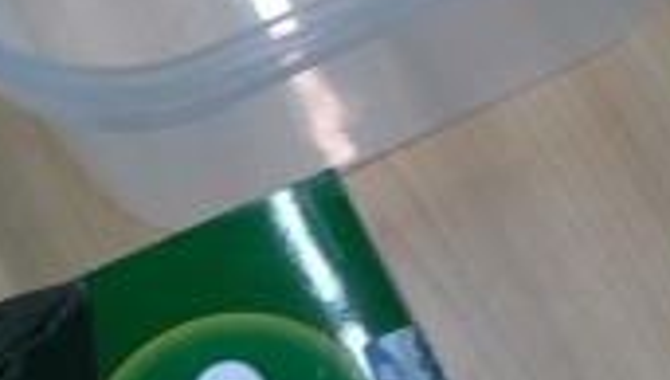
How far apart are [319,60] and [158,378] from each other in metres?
0.06

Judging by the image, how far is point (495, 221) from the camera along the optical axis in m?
0.24

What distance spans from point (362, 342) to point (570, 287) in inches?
4.08

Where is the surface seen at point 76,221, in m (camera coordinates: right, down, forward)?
(-0.067, 0.009, 0.233)

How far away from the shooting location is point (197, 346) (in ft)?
0.48

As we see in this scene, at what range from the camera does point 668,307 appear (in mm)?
231

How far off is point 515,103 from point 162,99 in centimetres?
13.3

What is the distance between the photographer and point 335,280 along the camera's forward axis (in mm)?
152

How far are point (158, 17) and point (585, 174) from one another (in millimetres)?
130

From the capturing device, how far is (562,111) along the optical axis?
9.77 inches

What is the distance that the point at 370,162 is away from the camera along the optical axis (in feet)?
0.79

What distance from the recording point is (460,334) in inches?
8.92

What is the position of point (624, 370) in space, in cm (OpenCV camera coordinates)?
(8.0, 5.0, 22.5)

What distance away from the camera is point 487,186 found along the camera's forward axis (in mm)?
240

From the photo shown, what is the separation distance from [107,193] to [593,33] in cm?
14.2

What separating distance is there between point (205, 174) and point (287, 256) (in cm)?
8.3

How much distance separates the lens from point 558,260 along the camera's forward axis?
23.4 cm

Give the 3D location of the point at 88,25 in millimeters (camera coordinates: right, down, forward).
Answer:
(-68, -45, 251)
